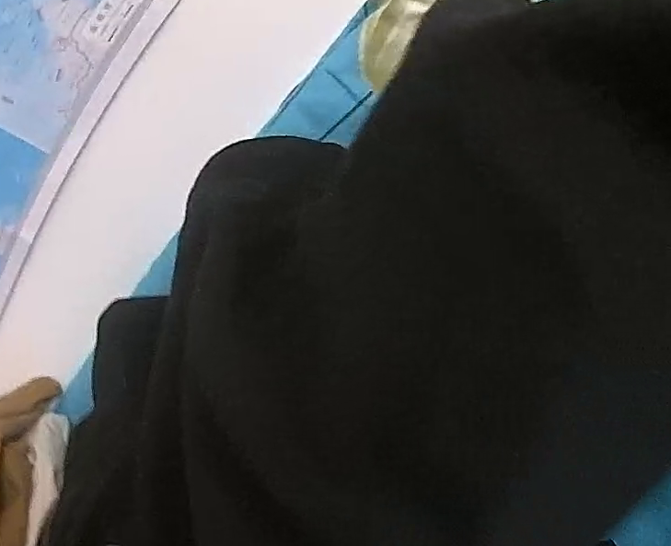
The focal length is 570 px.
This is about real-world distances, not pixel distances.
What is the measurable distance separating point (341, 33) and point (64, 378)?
0.397 m

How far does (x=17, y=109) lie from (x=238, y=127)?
0.155 metres

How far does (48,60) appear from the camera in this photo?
317 mm

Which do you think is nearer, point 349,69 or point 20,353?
point 349,69

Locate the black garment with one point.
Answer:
(495, 319)

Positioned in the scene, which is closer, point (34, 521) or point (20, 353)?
point (34, 521)

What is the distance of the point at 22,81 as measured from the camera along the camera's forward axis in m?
0.323

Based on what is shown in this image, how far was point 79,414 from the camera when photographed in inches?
19.72

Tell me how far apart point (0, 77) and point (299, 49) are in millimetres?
199

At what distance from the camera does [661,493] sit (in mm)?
99

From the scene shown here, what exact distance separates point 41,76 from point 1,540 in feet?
1.086

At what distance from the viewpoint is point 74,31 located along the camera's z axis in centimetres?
30.9

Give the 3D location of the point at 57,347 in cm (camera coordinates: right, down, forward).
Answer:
(-25.5, 5.8, 47.3)

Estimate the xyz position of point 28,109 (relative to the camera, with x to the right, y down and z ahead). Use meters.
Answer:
(-0.205, -0.121, 0.335)

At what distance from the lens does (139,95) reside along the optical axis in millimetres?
342

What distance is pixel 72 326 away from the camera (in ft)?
1.504

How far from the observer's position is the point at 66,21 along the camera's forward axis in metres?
0.303

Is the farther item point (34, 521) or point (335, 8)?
point (34, 521)
